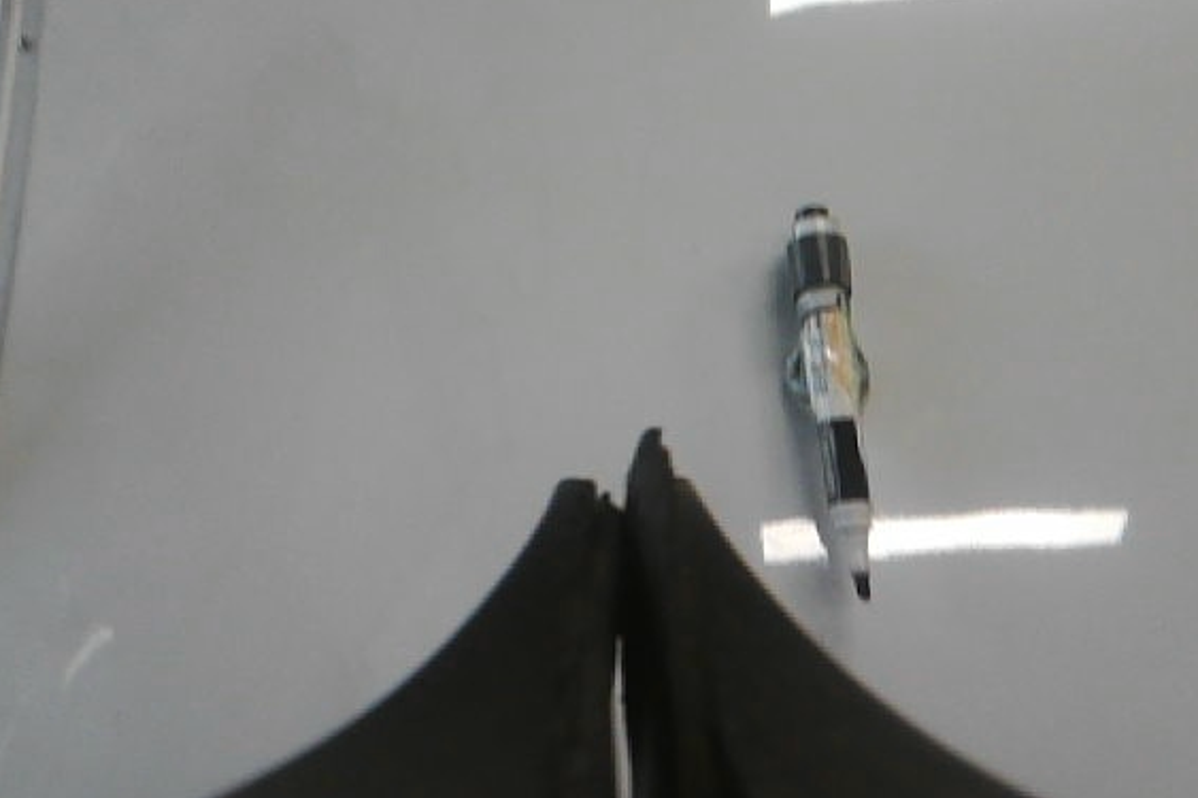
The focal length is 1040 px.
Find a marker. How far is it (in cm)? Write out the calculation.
Location: (828, 371)
Endpoints: (823, 207), (834, 560)
Apparent size = √((834 − 823)² + (560 − 207)²) = 353 px
True size ≈ 12.8 cm
Depth = focal length × true size ÷ apparent size = 1040 × 12.8 ÷ 353 = 37.7 cm
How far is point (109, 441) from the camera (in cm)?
39.8
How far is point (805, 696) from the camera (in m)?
0.08
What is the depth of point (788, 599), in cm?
36.8
